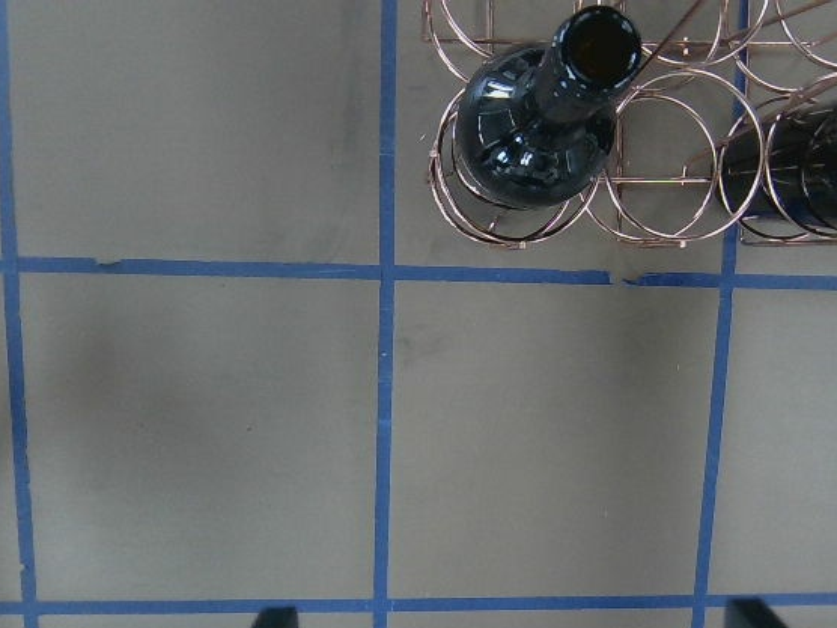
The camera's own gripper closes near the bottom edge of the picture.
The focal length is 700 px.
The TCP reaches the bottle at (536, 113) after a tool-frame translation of 1 inch right, 6 inches up and 5 inches forward.
